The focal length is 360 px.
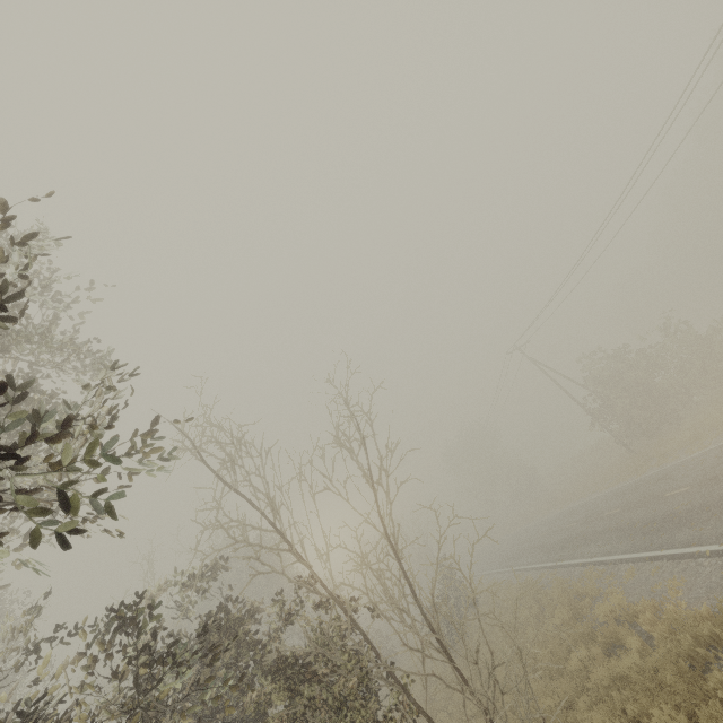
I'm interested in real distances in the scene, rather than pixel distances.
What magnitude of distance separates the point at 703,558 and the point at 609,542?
6.33 m

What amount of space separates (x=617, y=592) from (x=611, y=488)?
15.4 metres

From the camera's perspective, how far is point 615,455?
31516mm

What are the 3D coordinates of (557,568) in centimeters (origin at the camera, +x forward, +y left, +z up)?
(1852, -1004, -1062)

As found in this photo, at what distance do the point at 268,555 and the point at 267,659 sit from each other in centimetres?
2021

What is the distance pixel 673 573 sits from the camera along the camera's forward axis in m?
10.3

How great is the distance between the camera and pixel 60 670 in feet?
16.0

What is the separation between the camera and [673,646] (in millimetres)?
7188

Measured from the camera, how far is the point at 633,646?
8.45 meters

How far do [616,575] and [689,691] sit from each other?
768cm

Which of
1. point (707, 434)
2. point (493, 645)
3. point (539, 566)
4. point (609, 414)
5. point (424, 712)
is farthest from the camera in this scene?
point (609, 414)

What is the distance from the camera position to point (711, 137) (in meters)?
35.0

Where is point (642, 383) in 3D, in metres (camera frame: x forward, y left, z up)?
(26.25, -20.38, -1.60)

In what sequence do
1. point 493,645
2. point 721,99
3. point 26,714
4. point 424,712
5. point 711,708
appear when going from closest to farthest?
point 26,714 < point 711,708 < point 424,712 < point 493,645 < point 721,99

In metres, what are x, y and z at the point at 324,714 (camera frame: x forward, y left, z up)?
(6.75, 0.69, -6.59)

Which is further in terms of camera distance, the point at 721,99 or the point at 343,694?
the point at 721,99

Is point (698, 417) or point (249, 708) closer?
point (249, 708)

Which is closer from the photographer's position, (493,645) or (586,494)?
(493,645)

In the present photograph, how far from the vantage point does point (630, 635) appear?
9.06 meters

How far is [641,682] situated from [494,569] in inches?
1053

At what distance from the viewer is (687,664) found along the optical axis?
6.53m

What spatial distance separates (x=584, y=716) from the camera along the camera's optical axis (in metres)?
7.92
